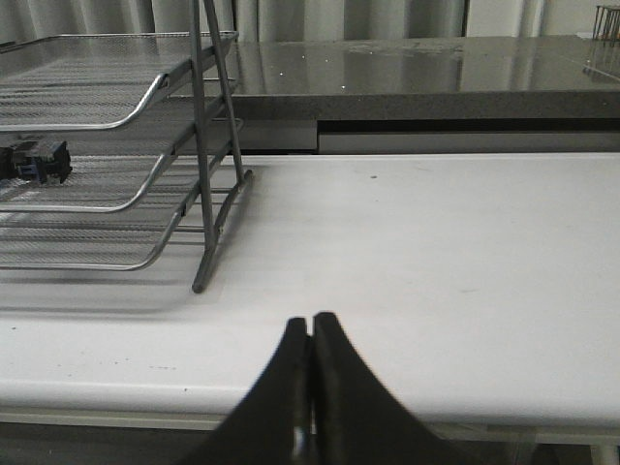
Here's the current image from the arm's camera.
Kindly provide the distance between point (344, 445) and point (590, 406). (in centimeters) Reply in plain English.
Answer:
I get 33.0 cm.
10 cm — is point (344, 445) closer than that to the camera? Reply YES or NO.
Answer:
YES
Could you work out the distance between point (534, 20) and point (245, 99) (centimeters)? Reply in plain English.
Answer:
About 84.0 cm, straight-line.
